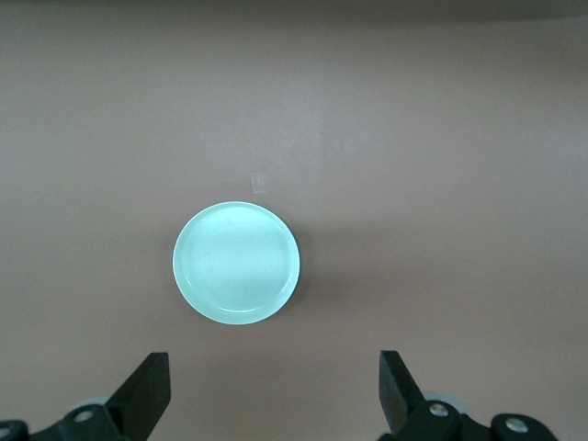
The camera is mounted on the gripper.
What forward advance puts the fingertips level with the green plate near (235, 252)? 0.369 m
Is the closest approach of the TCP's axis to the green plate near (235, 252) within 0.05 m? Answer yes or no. no
